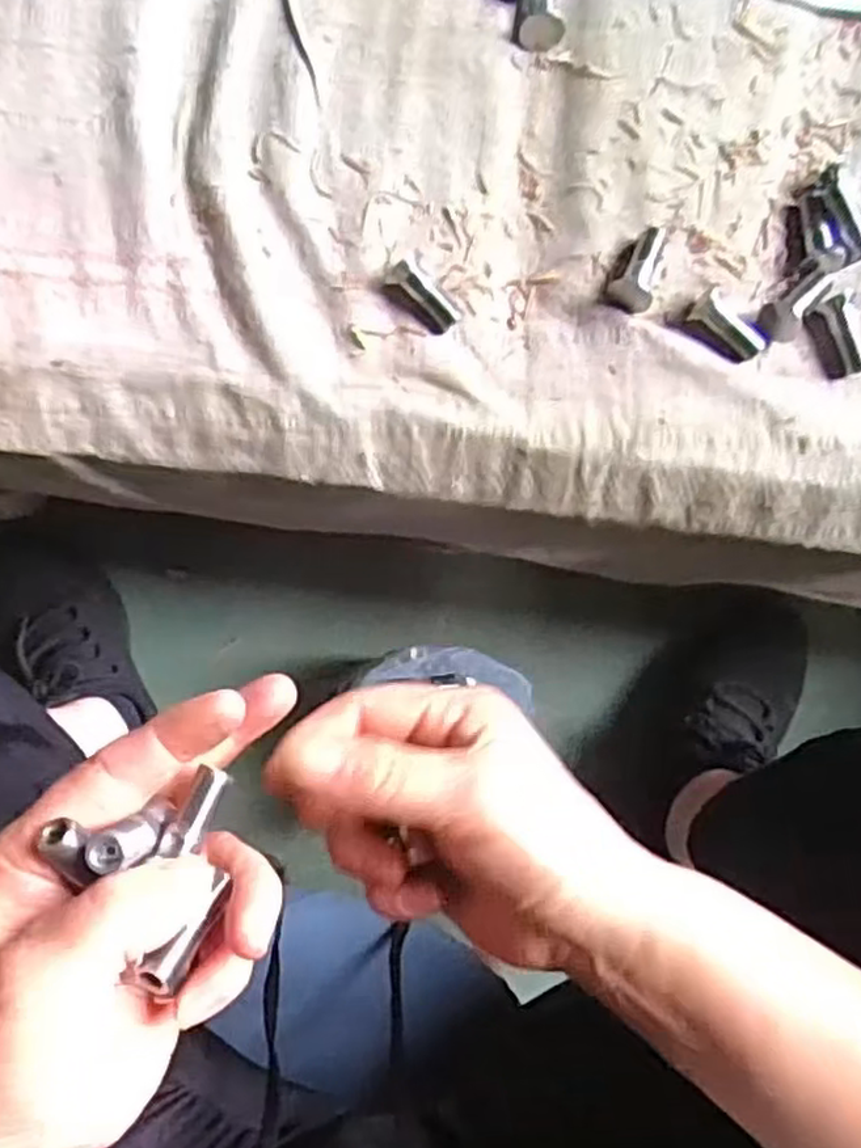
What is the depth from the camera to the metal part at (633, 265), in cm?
38.0
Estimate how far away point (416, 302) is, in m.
0.37
